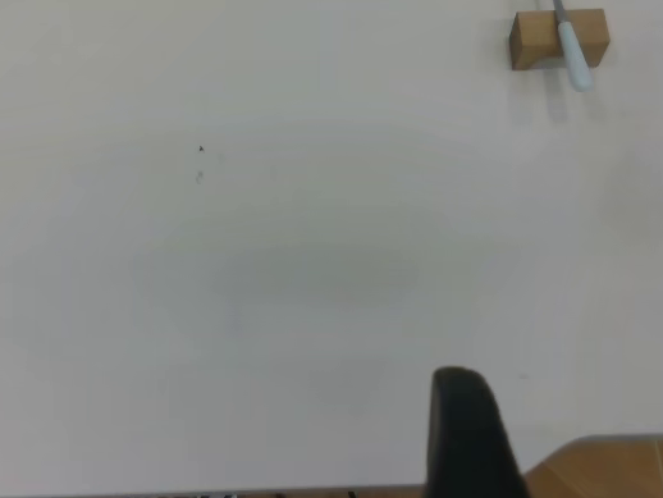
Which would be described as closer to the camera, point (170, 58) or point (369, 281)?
point (369, 281)

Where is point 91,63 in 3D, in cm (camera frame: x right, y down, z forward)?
(-17.8, -13.8, 58.0)

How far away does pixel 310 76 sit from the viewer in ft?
1.867

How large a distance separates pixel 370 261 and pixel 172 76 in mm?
208

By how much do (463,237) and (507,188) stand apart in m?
0.047

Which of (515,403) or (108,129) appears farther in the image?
(108,129)

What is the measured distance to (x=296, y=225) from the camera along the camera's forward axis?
1.696ft

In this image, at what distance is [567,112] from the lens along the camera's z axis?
54.8 centimetres

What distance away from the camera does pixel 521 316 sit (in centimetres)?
48.5

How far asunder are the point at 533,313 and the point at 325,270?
0.131 metres

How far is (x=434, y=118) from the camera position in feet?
1.803

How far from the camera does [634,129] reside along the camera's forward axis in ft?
1.772

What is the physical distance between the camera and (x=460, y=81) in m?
0.562

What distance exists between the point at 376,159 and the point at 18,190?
246 mm

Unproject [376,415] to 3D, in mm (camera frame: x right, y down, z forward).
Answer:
(27, 98, 461)

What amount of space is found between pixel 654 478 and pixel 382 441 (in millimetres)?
936

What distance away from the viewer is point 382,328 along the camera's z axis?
0.485m

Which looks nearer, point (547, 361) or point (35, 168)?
point (547, 361)

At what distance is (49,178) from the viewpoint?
53.9 cm

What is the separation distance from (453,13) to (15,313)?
14.74 inches

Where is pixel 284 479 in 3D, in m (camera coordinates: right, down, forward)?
(-0.027, 0.131, 0.447)
